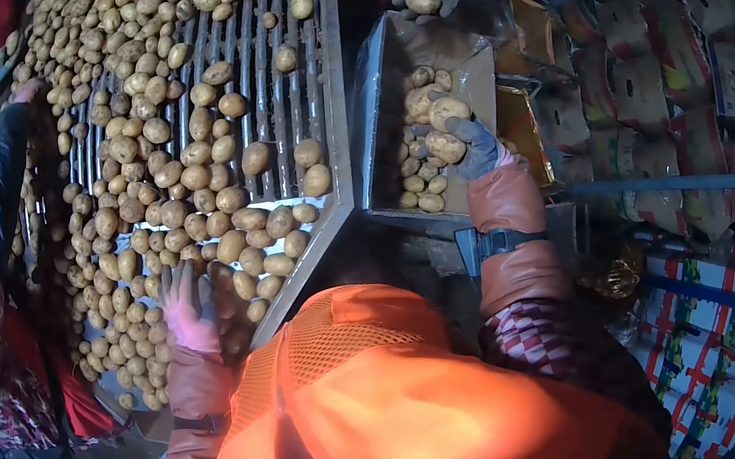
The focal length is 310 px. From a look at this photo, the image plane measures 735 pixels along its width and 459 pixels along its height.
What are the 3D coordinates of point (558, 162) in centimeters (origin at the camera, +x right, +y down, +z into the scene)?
(94.2, -33.6, 126.7)

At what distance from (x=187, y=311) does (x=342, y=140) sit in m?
0.355

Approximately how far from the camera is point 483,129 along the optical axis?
365mm

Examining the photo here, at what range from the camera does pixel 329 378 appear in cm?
22.6

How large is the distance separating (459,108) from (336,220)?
0.833 feet

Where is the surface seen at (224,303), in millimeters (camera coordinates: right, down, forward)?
(-253, 130, 486)

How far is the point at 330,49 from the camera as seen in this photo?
448mm

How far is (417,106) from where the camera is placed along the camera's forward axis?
407 millimetres

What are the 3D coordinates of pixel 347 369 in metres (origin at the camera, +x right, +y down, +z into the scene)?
(-0.016, 0.113, 0.228)

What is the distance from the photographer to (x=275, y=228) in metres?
0.479

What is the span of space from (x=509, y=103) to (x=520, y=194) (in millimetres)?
804

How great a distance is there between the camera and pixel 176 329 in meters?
0.372

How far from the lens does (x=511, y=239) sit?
36.1 centimetres

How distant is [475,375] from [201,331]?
1.240ft

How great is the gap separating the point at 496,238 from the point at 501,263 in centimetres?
3.6

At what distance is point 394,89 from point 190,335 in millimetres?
634

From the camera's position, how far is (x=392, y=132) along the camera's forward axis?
0.665 metres

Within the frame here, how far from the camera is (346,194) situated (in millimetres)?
482
